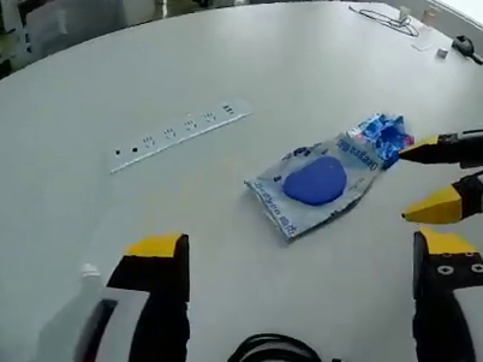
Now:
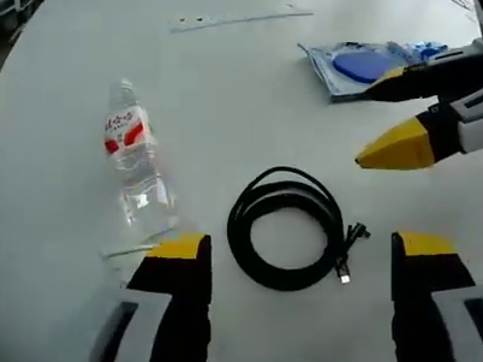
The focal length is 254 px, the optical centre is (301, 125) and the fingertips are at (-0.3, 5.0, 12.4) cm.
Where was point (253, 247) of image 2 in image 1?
out of view
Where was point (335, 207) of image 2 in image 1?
[312, 351]
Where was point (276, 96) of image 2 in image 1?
[233, 249]
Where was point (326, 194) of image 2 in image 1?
[301, 344]
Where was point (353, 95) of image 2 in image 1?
[312, 228]
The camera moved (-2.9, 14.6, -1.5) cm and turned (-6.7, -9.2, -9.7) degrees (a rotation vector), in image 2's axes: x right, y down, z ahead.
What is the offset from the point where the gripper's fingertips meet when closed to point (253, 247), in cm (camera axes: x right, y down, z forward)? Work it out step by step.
Same point in image 1: out of view, so can't triangulate
Depth by eye ≈ 20.5 cm
Right of the camera ≈ -4.3 cm
Down from the camera ≈ 10.9 cm
From the fingertips = (right, down, depth) − fingertips = (-4.3, 10.9, 20.5) − (-0.3, 5.0, 12.4) = (-4.0, 5.9, 8.1) cm
Is that point where the fingertips would close? no
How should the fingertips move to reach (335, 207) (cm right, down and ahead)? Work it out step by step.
Same point in image 1: (312, 351)
Lens distortion: too large to triangulate
Depth by eye ≈ 24.0 cm
Right of the camera ≈ 3.4 cm
Down from the camera ≈ 8.1 cm
From the fingertips = (right, down, depth) − fingertips = (3.4, 8.1, 24.0) − (-0.3, 5.0, 12.4) = (3.7, 3.1, 11.6) cm
Is that point where the fingertips would close? no
